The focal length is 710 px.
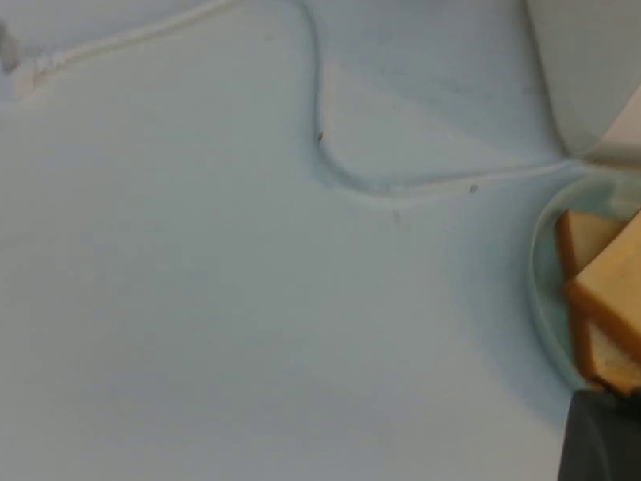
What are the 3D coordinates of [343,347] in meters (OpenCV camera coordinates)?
(0.012, 0.056, 0.371)

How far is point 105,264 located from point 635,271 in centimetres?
29.3

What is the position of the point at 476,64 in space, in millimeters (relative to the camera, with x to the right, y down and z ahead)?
(115, -130, 531)

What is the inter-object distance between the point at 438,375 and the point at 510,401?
0.135 feet

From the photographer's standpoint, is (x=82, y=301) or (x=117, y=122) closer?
(x=82, y=301)

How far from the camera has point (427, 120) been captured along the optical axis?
0.485m

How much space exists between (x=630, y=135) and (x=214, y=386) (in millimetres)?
299

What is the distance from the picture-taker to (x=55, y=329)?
341mm

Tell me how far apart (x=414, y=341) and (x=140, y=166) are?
18.2 cm

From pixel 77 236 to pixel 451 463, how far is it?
0.221 meters

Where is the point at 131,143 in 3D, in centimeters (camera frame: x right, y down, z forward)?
(-10.8, -5.6, 41.5)

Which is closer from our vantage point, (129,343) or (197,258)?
(129,343)

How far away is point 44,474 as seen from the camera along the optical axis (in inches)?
11.93

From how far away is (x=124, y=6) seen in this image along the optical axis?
0.477 metres

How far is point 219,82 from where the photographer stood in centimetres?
45.8

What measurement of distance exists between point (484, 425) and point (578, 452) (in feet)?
0.887

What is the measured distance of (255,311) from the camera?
372mm

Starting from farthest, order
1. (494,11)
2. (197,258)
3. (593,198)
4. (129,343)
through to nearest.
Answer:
(494,11) > (593,198) > (197,258) > (129,343)

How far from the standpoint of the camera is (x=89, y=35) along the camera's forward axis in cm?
45.5

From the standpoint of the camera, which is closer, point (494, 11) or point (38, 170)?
point (38, 170)

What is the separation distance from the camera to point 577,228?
43.7 cm

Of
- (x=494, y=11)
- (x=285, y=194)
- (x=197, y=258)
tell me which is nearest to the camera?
(x=197, y=258)

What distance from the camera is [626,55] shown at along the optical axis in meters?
0.426
